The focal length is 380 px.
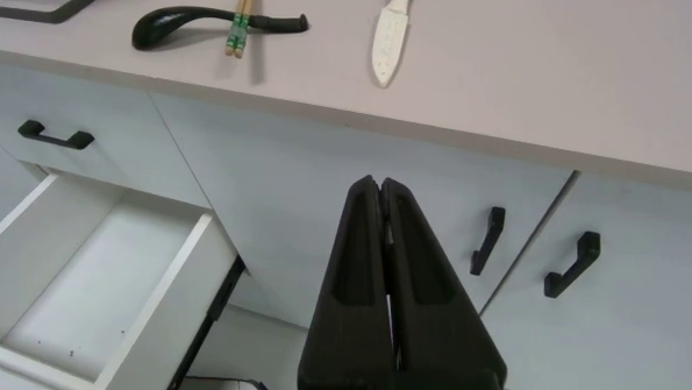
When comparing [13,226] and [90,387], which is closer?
[90,387]

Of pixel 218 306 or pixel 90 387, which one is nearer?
pixel 90 387

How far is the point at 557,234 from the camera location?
14.37 inches

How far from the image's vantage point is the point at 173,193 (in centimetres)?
55.1

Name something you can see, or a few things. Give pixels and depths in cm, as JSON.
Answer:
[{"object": "spoon", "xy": [159, 25], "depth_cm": 35.3}]

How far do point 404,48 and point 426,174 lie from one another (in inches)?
4.66

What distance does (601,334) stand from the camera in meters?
0.498

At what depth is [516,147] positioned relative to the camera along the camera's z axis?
282mm

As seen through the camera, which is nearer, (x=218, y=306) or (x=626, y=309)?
(x=626, y=309)

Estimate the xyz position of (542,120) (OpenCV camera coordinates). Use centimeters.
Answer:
(15.3, -5.8, 29.3)

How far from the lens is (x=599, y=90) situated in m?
0.315

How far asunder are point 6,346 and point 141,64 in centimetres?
58.4

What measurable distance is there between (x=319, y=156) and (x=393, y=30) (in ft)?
0.451

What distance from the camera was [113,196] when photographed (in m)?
0.785

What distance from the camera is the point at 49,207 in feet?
2.177

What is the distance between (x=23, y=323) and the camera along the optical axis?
2.126 ft

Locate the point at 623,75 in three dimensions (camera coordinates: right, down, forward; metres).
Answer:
(0.242, -0.104, 0.326)

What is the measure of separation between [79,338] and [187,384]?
0.194m
